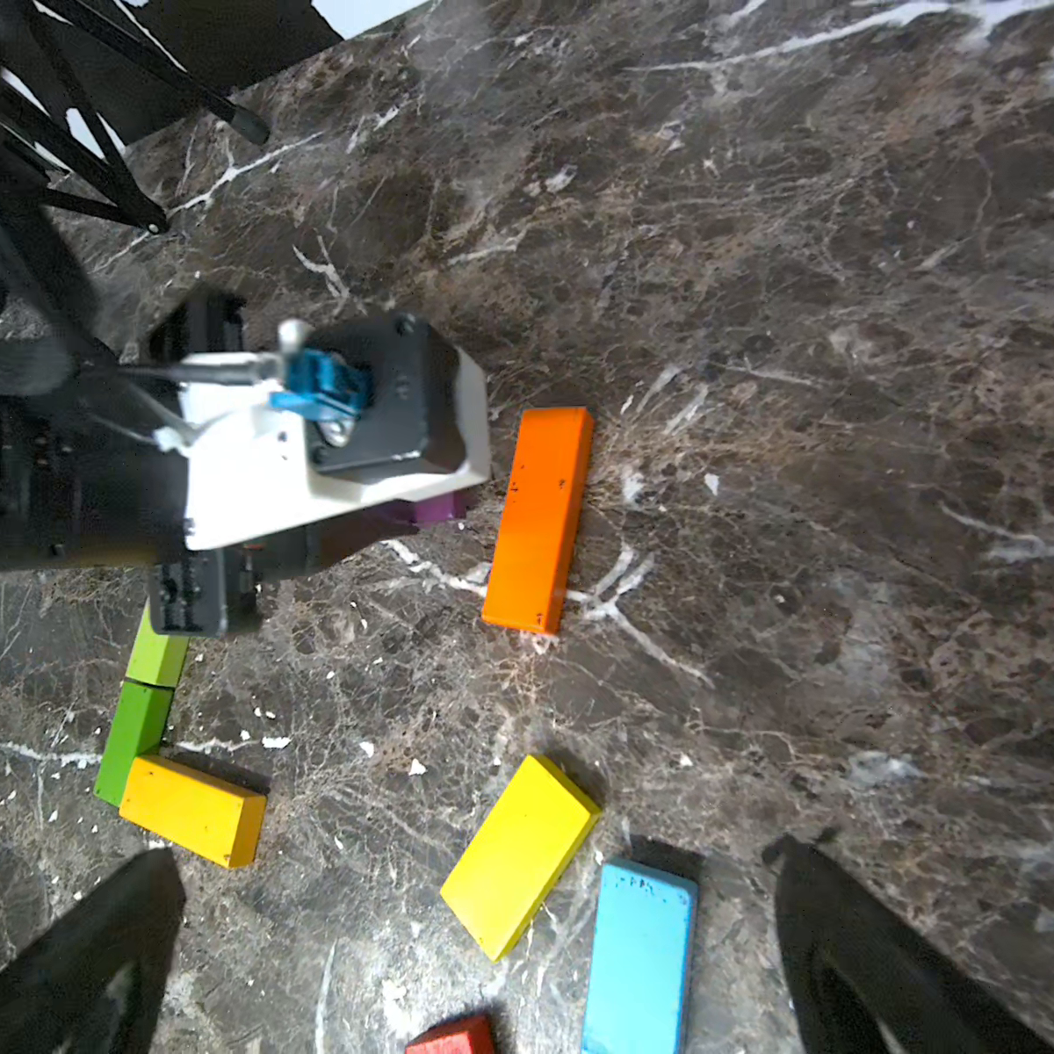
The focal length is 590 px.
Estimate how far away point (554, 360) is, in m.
0.28
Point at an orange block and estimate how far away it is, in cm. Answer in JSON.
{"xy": [552, 451], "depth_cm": 24.7}
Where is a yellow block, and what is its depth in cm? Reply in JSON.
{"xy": [540, 821], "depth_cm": 21.1}
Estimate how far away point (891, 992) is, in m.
0.07
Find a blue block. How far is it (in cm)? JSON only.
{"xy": [646, 906], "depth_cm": 18.8}
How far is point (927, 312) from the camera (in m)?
0.21
